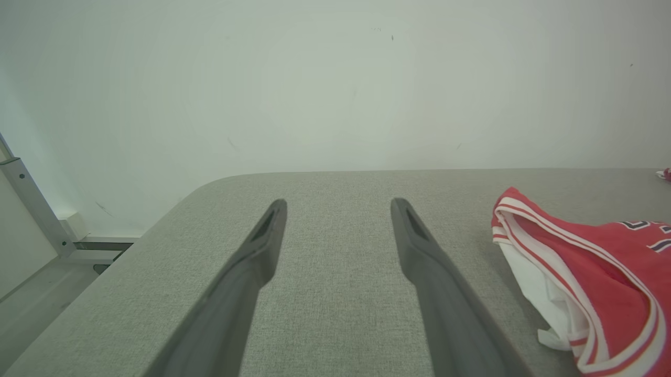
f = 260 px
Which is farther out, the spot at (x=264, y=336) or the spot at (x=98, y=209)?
spot at (x=98, y=209)
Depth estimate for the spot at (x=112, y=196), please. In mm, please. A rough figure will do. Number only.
764
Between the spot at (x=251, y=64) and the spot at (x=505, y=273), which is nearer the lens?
spot at (x=505, y=273)
